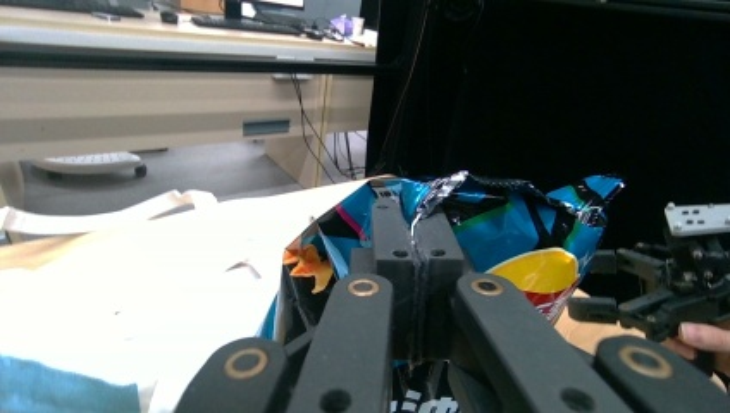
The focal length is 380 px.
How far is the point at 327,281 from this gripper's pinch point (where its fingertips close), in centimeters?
3.5

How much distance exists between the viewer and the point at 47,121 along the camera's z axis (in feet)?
3.84

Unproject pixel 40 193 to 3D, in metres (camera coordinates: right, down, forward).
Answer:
(-1.380, -0.056, 1.574)

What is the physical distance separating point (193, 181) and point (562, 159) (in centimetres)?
163.5

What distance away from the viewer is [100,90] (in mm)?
1211

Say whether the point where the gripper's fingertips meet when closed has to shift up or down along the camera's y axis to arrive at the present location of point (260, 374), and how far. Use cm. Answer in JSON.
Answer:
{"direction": "down", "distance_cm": 1.7}

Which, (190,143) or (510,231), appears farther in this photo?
(190,143)

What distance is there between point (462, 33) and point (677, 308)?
53.43 inches

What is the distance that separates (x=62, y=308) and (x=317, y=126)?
1.50 metres

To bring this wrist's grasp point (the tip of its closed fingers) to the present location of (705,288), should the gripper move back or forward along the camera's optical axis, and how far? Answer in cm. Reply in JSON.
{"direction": "forward", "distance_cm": 19.2}

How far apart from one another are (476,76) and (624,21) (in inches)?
19.84

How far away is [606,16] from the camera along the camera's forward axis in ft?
3.50

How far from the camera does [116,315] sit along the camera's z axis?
1.164ft

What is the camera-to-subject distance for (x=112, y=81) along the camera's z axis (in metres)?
1.22

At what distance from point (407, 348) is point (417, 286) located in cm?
1.5

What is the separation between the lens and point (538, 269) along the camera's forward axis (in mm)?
128

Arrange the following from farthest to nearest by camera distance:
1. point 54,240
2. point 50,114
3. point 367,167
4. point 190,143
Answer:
point 367,167 → point 190,143 → point 50,114 → point 54,240

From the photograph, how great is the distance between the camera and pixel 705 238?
304mm

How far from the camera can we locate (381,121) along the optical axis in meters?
1.69

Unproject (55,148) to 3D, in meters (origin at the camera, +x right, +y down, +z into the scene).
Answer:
(-1.017, -0.191, 1.217)

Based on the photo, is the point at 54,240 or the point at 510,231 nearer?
the point at 510,231

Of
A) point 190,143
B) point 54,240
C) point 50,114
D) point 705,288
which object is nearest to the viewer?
point 705,288

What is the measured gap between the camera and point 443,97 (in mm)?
1563

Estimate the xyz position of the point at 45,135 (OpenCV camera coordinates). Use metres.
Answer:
(-1.021, -0.229, 1.183)

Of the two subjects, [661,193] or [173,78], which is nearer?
[661,193]

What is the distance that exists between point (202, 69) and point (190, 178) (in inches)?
37.02

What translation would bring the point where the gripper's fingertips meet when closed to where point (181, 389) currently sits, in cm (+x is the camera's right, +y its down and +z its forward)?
(-11.4, 9.7, 9.8)
